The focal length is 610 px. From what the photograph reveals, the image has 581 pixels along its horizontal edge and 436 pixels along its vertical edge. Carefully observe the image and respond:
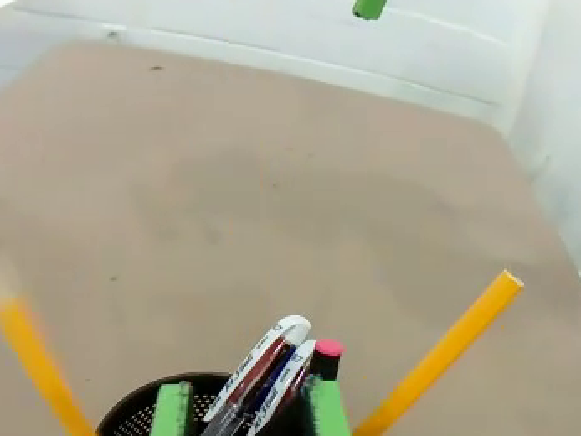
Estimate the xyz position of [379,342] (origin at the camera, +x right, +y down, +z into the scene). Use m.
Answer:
(0.059, 0.081, 0.391)

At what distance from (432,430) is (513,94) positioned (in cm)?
154.4

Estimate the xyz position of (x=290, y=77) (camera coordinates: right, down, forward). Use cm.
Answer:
(0.2, -18.0, 76.8)

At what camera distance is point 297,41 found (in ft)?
5.456

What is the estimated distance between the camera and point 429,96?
172.1 centimetres

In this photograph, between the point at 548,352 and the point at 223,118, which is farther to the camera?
the point at 223,118

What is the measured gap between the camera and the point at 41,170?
1.564 feet

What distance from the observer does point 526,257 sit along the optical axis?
529mm

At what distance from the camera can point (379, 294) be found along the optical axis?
43.4 cm

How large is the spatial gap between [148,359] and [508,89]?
1600 mm

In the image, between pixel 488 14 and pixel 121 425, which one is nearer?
pixel 121 425

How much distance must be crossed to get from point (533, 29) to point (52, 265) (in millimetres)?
1576

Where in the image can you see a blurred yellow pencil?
(42, 361)

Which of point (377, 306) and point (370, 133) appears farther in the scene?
point (370, 133)

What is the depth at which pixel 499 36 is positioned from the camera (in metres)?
1.600

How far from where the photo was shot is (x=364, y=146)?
0.642m

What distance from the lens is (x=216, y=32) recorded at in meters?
1.662

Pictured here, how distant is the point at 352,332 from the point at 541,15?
1489mm
